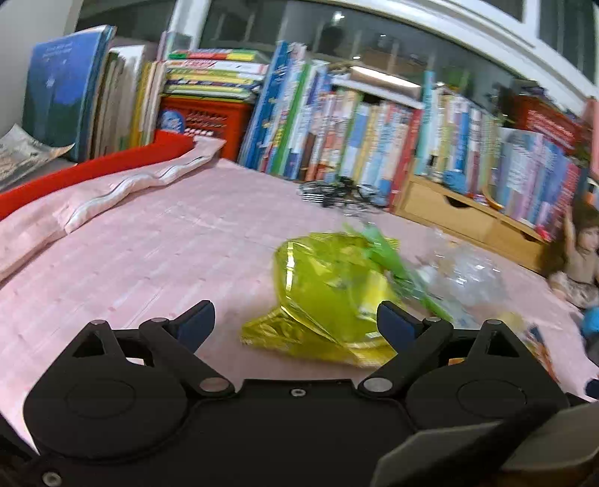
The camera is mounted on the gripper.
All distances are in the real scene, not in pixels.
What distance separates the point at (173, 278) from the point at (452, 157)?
roughly 630 millimeters

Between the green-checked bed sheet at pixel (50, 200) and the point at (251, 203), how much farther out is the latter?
no green-checked bed sheet in this image

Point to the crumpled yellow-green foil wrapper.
(330, 300)

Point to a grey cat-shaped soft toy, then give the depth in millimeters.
not in frame

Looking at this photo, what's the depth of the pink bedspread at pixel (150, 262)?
roughly 240 millimeters

